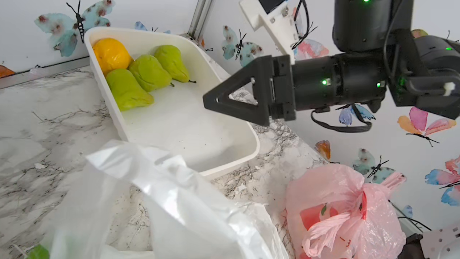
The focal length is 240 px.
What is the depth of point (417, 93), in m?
0.22
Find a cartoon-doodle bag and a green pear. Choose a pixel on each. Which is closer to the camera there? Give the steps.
Cartoon-doodle bag: at (348, 237), depth ≈ 40.3 cm
Green pear: at (131, 96), depth ≈ 44.4 cm
Compare the depths: 40.3 < 44.4
Closer: cartoon-doodle bag
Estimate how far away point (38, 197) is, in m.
0.33
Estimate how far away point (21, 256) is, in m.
0.29
